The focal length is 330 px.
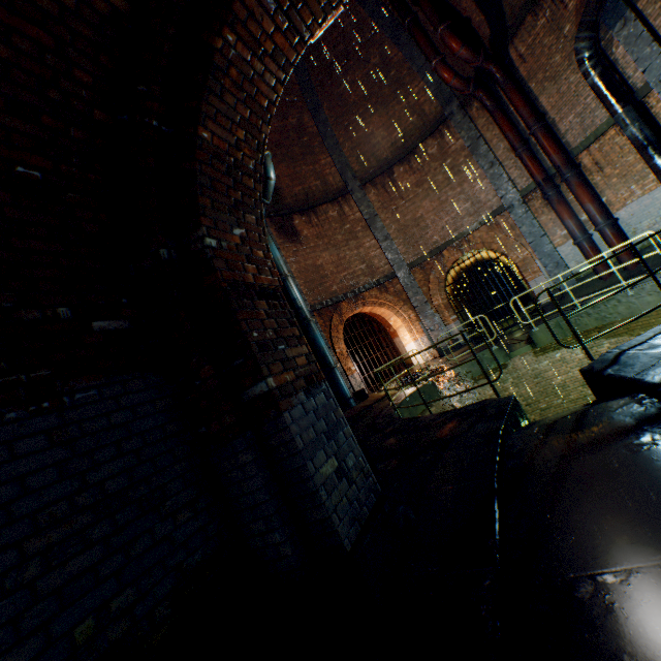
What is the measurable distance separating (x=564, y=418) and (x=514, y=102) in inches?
526

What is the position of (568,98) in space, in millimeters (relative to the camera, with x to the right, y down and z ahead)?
(8227, -8013, 11422)

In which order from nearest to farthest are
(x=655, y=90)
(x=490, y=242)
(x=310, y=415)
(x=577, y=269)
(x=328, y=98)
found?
(x=310, y=415)
(x=655, y=90)
(x=577, y=269)
(x=490, y=242)
(x=328, y=98)

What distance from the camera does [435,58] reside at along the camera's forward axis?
1216cm

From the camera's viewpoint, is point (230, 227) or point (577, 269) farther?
point (577, 269)

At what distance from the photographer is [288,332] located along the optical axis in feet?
9.75

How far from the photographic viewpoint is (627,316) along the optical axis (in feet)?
30.8

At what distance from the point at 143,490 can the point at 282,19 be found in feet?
11.3

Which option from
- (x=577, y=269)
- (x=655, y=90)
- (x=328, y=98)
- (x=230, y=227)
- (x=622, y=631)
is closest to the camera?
(x=622, y=631)

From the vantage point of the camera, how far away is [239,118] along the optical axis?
8.91 ft

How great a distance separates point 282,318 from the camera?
2998 mm

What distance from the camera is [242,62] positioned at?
2498 mm

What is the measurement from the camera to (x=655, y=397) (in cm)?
331

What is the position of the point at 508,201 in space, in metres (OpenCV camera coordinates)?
(7.52, -5.43, 13.95)

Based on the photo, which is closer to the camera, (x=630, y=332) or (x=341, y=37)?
(x=630, y=332)

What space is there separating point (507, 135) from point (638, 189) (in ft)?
16.0

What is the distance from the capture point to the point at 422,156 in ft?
52.1

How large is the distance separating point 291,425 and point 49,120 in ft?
8.56

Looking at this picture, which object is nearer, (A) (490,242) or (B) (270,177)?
(B) (270,177)

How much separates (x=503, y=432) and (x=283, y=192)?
15.2 m

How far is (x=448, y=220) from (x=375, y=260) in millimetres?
3867

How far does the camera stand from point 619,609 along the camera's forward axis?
162 centimetres

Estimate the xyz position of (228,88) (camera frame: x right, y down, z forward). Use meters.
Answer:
(-0.78, -1.85, 2.52)
